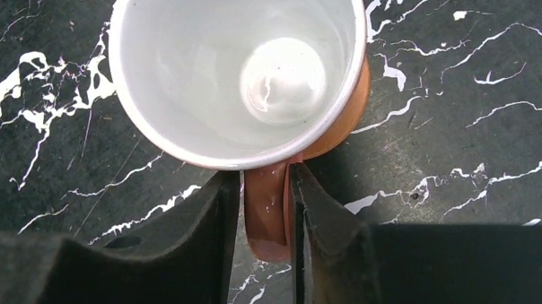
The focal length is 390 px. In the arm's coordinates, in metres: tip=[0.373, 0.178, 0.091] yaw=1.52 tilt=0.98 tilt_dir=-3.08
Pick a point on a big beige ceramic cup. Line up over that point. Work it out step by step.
Big beige ceramic cup: pixel (238, 22)
Spot straight below the gripper: (262, 171)
Offset right in the picture ≈ -0.008 m
Offset up in the picture ≈ 0.058 m
Picture right, in the arm's axes = (cos(yaw), sin(yaw)) = (cos(1.52), sin(1.52)) = (0.051, 0.999)
Picture up, in the arm's axes = (-sin(yaw), cos(yaw)) = (-0.999, 0.051)
Move = offset right · picture right + offset up · picture up = -0.008 · (0.051, 0.999) + 0.058 · (-0.999, 0.051) = (-0.058, -0.005) m
New position = tip + move = (0.373, 0.178) + (-0.058, -0.005) = (0.315, 0.173) m
Length of the move = √((-0.058)² + (-0.005)²) = 0.058 m
Lined up to begin with (within 0.02 m)? 0.058 ≥ 0.02, so no
